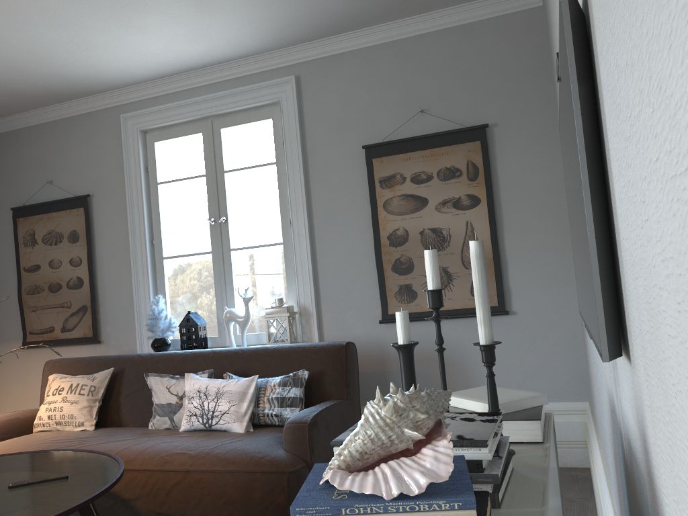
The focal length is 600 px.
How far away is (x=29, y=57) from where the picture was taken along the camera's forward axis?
147 inches

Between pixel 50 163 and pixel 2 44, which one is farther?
pixel 50 163

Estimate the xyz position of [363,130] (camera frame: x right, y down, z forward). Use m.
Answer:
(0.13, -0.80, 3.84)

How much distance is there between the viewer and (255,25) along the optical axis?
358 centimetres

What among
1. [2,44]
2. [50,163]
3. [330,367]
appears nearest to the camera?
[330,367]

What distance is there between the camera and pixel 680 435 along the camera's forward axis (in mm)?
545

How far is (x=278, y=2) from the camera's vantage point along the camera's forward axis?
3331 mm

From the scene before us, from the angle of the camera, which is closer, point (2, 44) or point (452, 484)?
point (452, 484)

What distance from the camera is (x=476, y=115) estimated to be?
3.60m

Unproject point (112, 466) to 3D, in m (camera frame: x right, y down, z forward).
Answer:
(-0.93, 0.86, 2.40)

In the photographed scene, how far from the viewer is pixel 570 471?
10.7ft

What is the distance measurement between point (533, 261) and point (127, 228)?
291 cm

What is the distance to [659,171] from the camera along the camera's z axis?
0.50 meters

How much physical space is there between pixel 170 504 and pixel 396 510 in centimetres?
226

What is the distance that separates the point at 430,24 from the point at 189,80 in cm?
175

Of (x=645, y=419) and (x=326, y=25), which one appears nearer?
(x=645, y=419)

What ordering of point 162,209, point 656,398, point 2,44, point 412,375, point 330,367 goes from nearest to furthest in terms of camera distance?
point 656,398 < point 412,375 < point 330,367 < point 2,44 < point 162,209

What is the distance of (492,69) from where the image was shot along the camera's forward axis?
3.57 meters

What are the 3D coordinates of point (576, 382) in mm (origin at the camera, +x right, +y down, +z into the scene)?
(1319, 728, 3376)

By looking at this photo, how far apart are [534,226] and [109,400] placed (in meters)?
2.78

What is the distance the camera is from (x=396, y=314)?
4.25 ft

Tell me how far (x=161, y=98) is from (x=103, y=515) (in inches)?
112

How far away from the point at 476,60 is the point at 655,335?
327 centimetres
